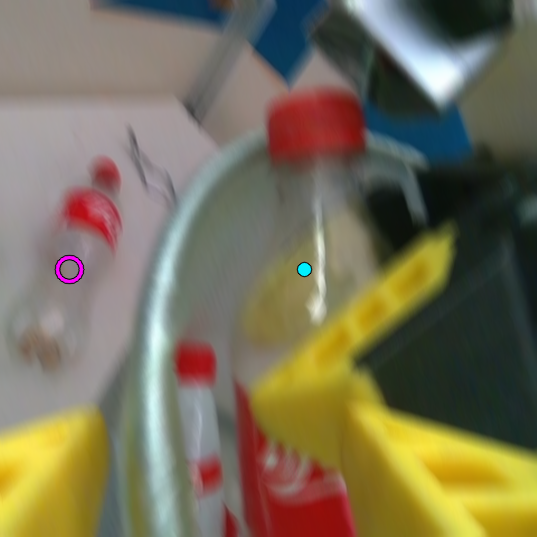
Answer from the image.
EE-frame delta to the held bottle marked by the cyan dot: 2.3 centimetres to the right; 1.8 centimetres up; 4.3 centimetres forward.
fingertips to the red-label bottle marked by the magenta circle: 30.2 centimetres.
